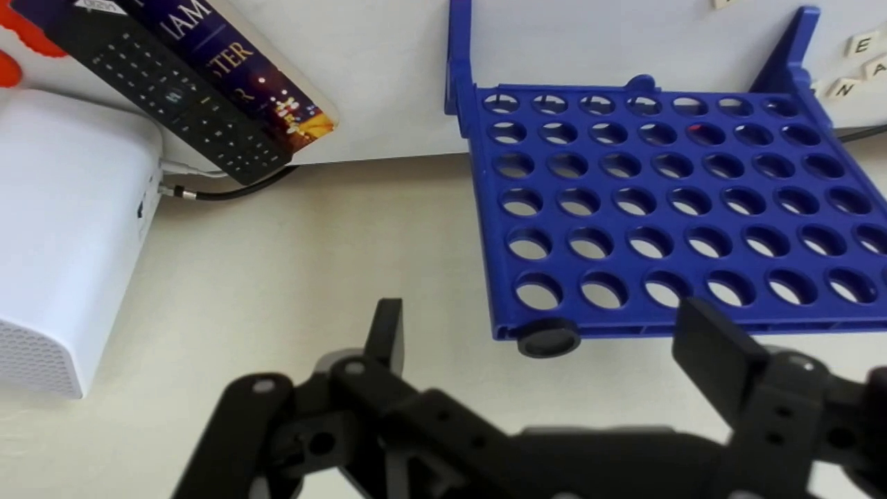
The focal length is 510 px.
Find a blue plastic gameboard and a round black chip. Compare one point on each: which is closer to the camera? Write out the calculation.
Blue plastic gameboard: at (669, 220), depth ~ 28.5 cm
Round black chip: at (549, 339), depth ~ 23.5 cm
Comparison: 23.5 < 28.5
Closer: round black chip
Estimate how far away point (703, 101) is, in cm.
35.5
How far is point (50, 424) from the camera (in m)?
0.39
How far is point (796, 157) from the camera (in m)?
0.32
